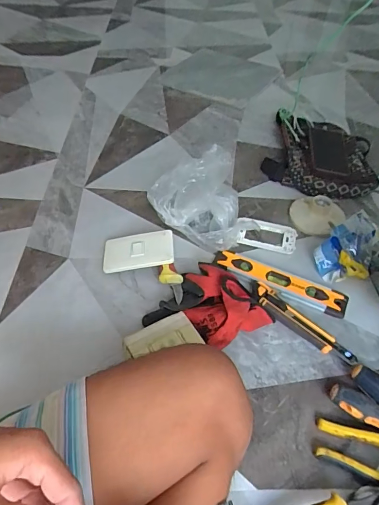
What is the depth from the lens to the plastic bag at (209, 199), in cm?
61.6
